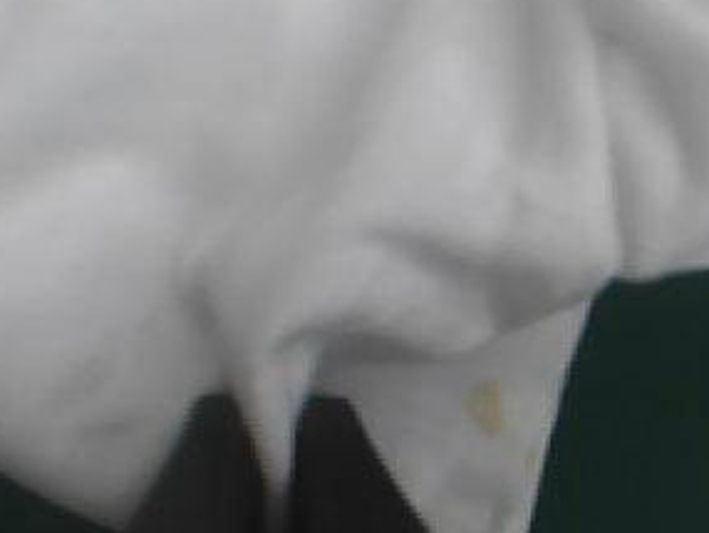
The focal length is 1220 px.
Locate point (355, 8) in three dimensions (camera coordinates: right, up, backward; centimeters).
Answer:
(0.0, 2.5, -11.9)

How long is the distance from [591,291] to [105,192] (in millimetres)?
50

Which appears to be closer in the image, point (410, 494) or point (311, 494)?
point (311, 494)

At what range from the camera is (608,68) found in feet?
0.388

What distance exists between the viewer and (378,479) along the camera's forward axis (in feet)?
0.335

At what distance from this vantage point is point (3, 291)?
0.125 meters

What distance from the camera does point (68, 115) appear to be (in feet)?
0.403

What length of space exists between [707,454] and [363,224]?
1.74 inches

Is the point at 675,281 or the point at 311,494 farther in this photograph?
the point at 675,281

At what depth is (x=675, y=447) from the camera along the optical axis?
0.133m

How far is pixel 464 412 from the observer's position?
5.08 inches

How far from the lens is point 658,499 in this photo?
135 millimetres

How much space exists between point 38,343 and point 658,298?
6.4 centimetres

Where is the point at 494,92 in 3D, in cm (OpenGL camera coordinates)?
(1.4, 1.7, -11.9)

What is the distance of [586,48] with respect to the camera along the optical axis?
0.118 m

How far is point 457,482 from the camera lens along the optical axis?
0.428 ft

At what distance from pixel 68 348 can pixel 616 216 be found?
0.057m

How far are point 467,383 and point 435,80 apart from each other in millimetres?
32

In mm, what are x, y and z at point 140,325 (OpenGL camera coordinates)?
(-23, -6, -129)

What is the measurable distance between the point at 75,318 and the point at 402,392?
0.114 feet
